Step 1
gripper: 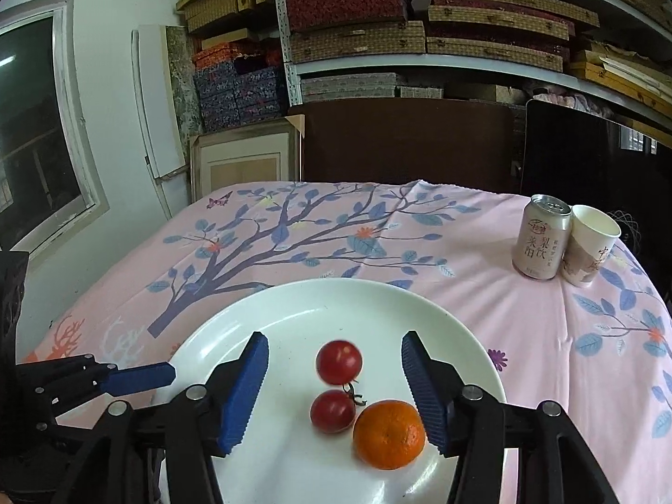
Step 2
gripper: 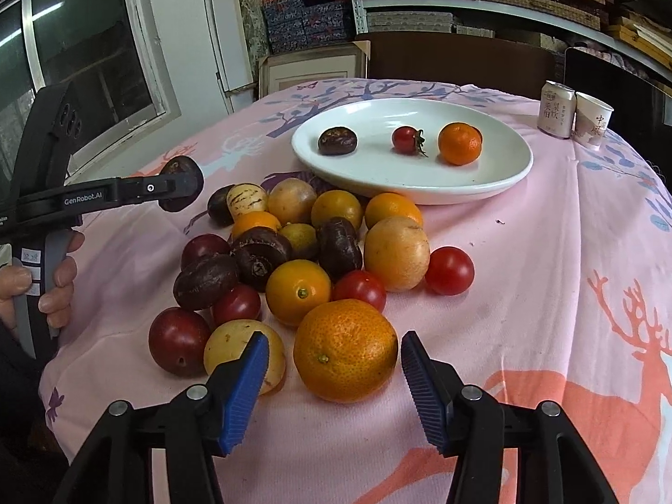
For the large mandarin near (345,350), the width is 4.4 cm.
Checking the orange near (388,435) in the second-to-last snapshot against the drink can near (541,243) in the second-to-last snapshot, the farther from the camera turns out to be the drink can.
